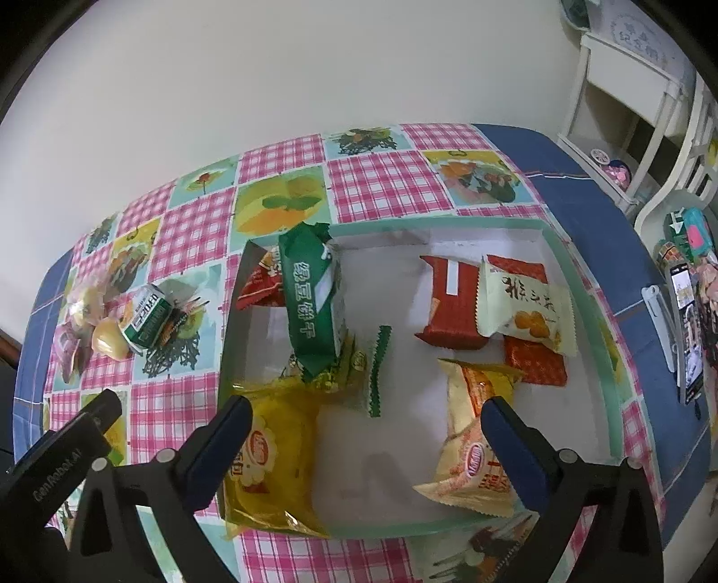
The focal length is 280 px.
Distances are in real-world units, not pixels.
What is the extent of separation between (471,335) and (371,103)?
0.372 meters

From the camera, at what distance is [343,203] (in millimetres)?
278

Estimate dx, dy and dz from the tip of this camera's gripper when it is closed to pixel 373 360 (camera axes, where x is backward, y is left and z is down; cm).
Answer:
(-5.4, -0.5, -0.7)

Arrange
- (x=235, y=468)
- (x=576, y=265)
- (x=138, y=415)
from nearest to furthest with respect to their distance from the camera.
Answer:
(x=235, y=468) → (x=138, y=415) → (x=576, y=265)

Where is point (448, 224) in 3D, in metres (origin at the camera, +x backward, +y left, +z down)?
(-0.232, -0.076, -0.083)

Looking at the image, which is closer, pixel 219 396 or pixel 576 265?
pixel 219 396

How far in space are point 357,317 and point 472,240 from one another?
133 millimetres

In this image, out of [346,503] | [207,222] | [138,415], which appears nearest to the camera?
[346,503]

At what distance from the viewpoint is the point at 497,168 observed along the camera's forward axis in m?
0.300

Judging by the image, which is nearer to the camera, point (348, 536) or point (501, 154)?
point (348, 536)

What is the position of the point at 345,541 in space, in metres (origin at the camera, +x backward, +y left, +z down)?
(-0.142, 0.012, 0.153)

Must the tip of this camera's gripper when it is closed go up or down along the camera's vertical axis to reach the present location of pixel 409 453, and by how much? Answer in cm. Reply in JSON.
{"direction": "down", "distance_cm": 5.6}

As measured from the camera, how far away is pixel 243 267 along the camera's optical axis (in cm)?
22.2

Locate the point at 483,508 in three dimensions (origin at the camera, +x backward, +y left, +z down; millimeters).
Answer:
(-120, -69, 111)

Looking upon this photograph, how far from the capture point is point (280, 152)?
1.093 ft

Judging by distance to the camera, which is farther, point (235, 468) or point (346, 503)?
point (346, 503)

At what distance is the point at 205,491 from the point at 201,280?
0.811 ft

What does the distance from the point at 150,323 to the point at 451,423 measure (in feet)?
0.910

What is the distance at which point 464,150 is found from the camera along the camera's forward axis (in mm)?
322

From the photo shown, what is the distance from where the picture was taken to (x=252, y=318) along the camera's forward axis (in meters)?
0.222

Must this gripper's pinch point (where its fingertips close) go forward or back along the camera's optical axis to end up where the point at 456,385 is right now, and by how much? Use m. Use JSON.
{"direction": "forward", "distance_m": 0.033}

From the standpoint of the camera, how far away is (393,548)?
13.7cm

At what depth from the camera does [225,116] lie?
0.291m

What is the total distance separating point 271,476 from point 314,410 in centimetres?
5.5

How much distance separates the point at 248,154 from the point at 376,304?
1.056ft

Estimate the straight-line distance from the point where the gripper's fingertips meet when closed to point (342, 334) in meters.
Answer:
0.047

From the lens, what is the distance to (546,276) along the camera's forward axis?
0.722 ft
